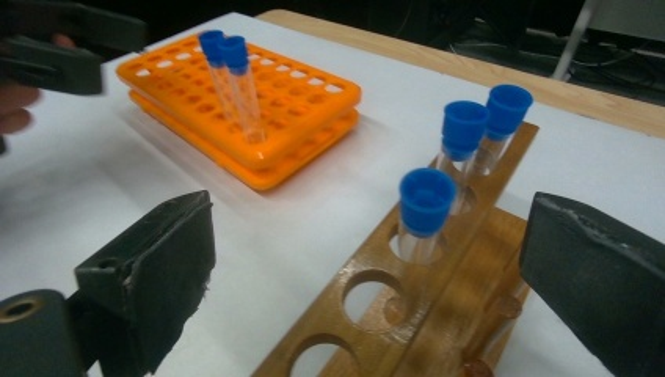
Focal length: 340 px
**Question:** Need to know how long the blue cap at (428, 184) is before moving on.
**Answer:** roughly 2.1 cm

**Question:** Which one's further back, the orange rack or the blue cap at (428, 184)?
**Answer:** the orange rack

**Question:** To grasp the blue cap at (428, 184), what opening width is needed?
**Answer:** roughly 1.4 cm

